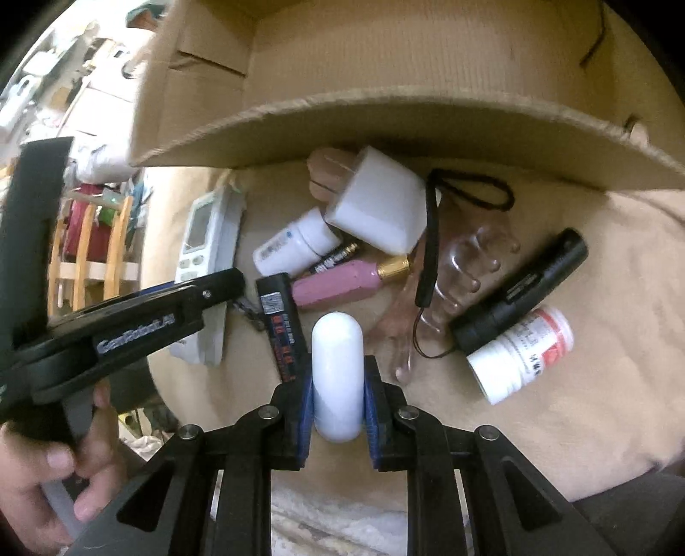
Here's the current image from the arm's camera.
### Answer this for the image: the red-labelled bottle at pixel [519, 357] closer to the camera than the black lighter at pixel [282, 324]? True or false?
true

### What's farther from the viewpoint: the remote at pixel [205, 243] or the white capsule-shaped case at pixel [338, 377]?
the remote

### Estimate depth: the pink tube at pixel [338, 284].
133 millimeters

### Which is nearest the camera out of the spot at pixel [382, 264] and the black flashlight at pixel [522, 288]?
the black flashlight at pixel [522, 288]

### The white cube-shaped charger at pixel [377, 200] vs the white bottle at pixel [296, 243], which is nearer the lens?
the white cube-shaped charger

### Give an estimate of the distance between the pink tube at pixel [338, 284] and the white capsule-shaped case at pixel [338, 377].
52 millimeters

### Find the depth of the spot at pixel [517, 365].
89 millimeters

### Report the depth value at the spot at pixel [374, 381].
98 millimeters

